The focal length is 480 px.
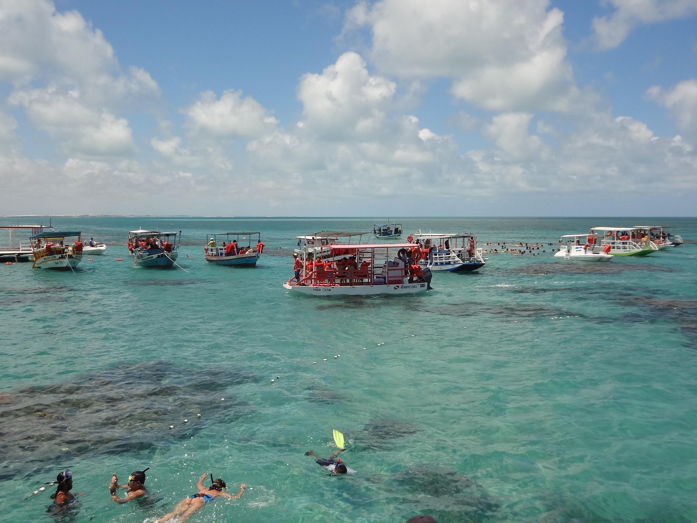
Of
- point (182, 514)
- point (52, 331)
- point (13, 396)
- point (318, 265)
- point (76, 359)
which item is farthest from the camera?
point (318, 265)

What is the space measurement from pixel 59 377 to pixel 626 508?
16.9m

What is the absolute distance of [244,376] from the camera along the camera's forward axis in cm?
1648

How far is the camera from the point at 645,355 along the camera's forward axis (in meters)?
18.7

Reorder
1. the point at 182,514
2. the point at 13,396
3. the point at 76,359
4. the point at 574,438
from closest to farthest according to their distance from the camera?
the point at 182,514, the point at 574,438, the point at 13,396, the point at 76,359

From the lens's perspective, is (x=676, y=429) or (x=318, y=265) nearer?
(x=676, y=429)

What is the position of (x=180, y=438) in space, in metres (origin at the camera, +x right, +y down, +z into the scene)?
(-4.19, 4.41, 11.91)

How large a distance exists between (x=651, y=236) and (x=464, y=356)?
68383 millimetres

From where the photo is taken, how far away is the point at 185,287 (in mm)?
36844

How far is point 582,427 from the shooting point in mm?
12648

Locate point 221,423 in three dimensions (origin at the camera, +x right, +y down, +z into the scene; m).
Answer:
(-3.39, 4.33, 12.81)

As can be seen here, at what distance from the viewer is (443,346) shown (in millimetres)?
20312

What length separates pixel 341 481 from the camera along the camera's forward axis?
33.5 feet

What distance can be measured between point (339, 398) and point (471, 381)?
4.59 meters

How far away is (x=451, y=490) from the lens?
975 cm

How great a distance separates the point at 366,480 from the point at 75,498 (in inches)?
231

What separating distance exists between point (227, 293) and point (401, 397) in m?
22.5

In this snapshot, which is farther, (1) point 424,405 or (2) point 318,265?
(2) point 318,265

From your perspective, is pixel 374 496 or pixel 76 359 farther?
pixel 76 359

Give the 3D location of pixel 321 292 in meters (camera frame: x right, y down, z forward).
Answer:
(-1.77, 2.04, 31.59)

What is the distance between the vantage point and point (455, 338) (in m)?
21.7

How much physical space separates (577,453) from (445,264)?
108 feet

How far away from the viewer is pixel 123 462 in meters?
10.8
